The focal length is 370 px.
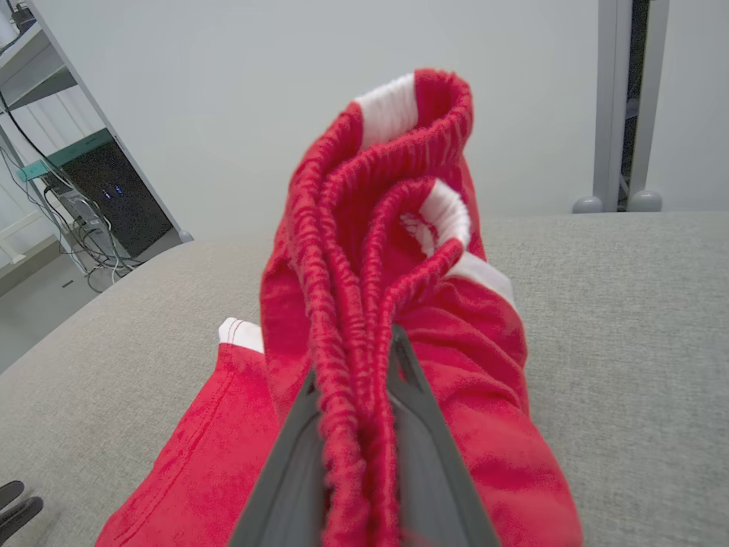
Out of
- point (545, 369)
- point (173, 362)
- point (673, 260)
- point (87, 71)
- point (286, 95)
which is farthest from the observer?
point (87, 71)

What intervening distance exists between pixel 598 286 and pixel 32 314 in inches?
74.53

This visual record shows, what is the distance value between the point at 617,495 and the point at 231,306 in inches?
12.52

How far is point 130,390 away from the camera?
29.7 cm

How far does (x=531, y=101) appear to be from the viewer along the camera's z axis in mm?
515

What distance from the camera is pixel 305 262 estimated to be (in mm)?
83

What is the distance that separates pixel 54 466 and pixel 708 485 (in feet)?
1.25

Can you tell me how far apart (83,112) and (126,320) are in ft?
6.65

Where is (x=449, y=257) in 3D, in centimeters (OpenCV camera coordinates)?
(2.2, -0.4, 10.1)

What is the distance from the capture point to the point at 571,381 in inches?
7.02

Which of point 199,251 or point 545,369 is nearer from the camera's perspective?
point 545,369

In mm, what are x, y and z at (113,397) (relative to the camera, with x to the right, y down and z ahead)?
(-208, 103, 299)

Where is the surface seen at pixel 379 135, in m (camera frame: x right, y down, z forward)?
(0.004, -0.036, 0.103)

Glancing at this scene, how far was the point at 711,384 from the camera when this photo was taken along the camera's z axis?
15.8 centimetres

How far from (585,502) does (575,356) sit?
7.4 centimetres

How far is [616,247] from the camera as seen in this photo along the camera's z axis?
262 mm

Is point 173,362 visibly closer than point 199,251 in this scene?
Yes

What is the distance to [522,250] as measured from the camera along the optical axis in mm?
287

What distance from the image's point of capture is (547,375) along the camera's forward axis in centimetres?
18.5

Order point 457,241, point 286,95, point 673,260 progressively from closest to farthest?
point 457,241 < point 673,260 < point 286,95

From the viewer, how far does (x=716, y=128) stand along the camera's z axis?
0.45 metres

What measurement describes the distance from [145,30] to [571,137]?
72.7cm
